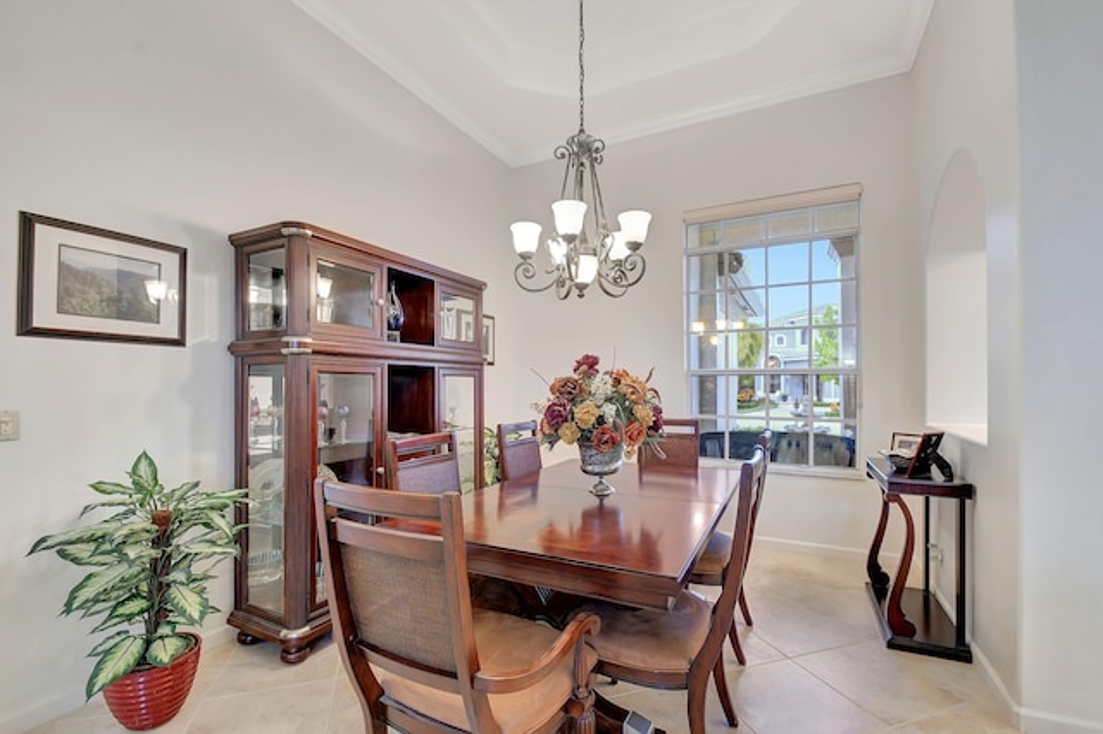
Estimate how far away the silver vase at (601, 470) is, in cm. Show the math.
Edges: (598, 448), (598, 497)
Real size ≈ 21.3 cm
Apparent size = 497 − 448 = 49 px
Focal length ≈ 490 px
Distance from the camera = focal length × real size ÷ apparent size = 490 × 21.3 ÷ 49 = 213.0 cm
